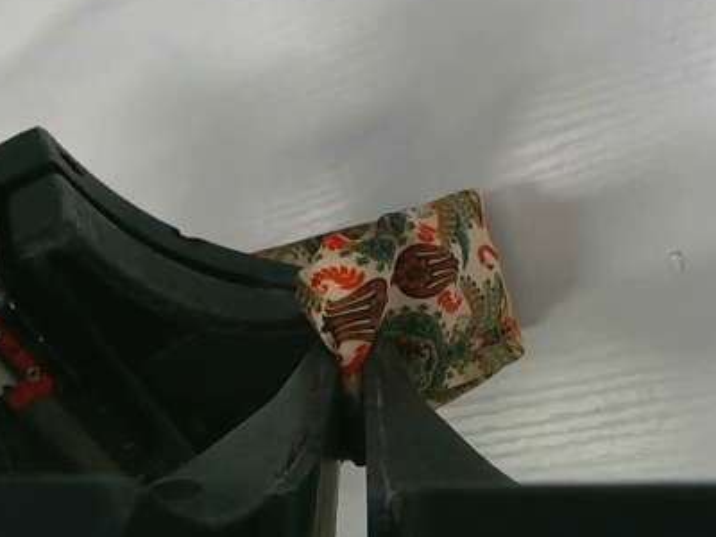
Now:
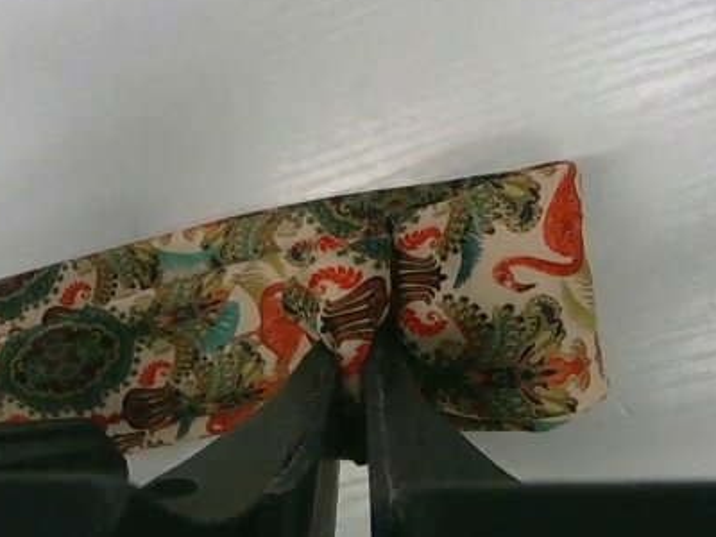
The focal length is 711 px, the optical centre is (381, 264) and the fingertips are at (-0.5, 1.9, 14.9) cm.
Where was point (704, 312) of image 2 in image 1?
[562, 314]
